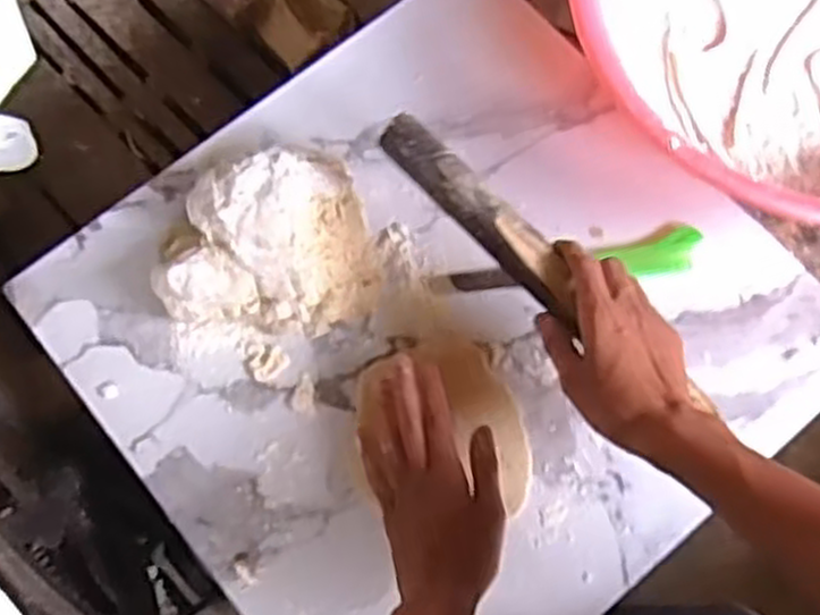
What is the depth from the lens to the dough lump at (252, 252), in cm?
68.7
